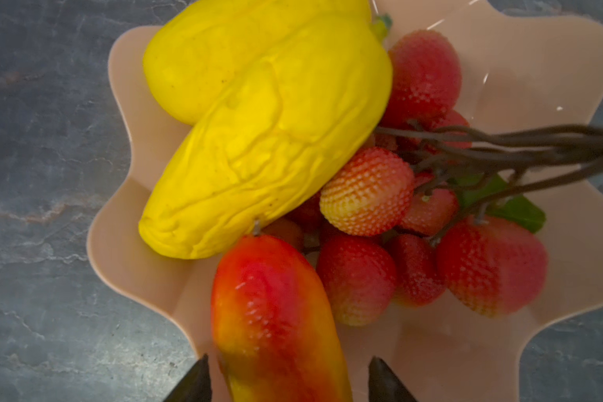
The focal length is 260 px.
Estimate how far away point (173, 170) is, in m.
0.099
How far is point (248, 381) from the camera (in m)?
0.087
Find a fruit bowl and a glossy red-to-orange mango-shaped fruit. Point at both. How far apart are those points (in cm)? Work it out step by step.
Fruit bowl: at (539, 65), depth ≈ 13.7 cm
Glossy red-to-orange mango-shaped fruit: at (283, 366), depth ≈ 8.3 cm
Gap in the image plane ≈ 17.9 cm
Depth gap = 13.7 - 8.3 = 5.4 cm
Straight-line distance = sqrt(gap in the image plane^2 + depth gap^2) = sqrt(17.9^2 + 5.4^2) = 18.7 cm
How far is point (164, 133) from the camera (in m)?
0.150
